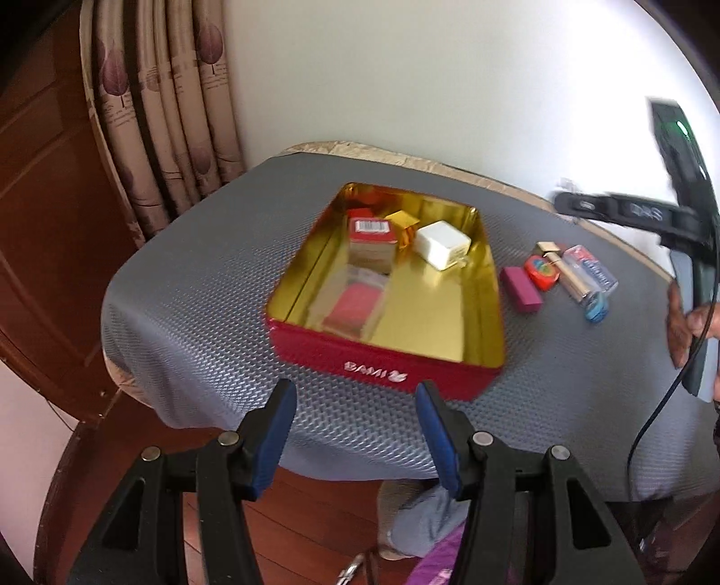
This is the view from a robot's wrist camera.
Along the viewing direction, how far away is pixel 385,492, in metres? Roughly is fine. Return JSON. -> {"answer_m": 0.57}
Let me know the depth of pixel 386,393. Give it in metres. Roughly is fine. Return JSON. -> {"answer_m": 0.21}
Pick the nearer of pixel 329,362 and pixel 398,326. Return JSON. -> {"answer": "pixel 329,362"}
Tell me if pixel 529,478 is nearer to the camera than 0.03 m. Return JSON. -> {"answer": false}
Say the depth of pixel 474,308. Give it in metres. Roughly is fine. Return JSON. -> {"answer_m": 0.26}
Range to pixel 194,454, in metres? Roughly is fine. Return JSON. -> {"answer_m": 0.07}
